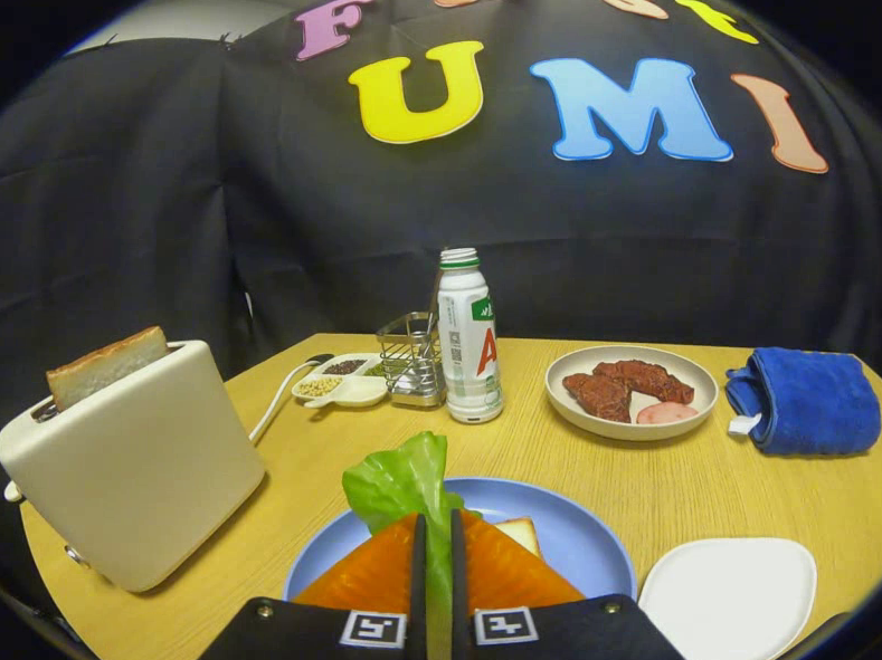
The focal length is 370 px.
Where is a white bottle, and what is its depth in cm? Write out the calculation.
Position in the image: (466, 306)
Edges: (440, 338), (494, 332)
Size in pixels = √((494 − 440)² + (338 − 332)²) = 54 px
True size ≈ 5.4 cm
Distance from the camera = focal length × true size / size in pixels = 370 × 5.4 / 54 = 37.0 cm
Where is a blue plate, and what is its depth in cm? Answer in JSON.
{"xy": [586, 554], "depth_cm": 18.5}
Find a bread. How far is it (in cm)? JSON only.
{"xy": [129, 353], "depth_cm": 19.6}
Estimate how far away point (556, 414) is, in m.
0.387
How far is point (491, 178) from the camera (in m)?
0.626
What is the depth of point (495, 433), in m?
0.373
